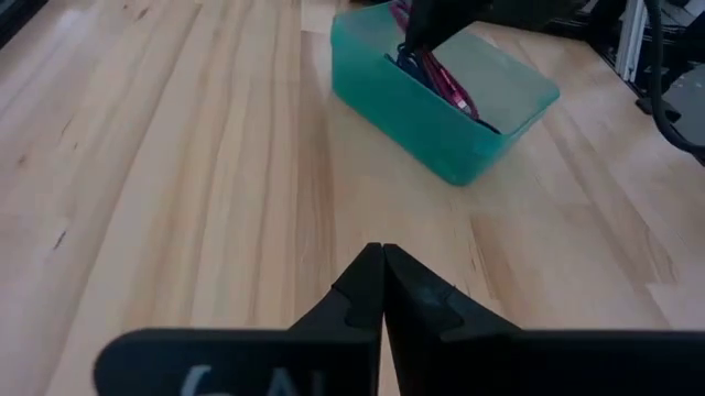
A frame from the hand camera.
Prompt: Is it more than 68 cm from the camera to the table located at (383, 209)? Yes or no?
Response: no

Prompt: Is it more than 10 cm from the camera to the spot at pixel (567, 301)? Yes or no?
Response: yes

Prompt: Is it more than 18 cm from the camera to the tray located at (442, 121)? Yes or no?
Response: yes

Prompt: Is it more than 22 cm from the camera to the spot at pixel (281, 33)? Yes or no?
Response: yes

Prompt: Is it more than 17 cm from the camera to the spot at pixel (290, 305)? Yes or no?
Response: yes

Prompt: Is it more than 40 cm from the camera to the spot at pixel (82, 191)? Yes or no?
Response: no

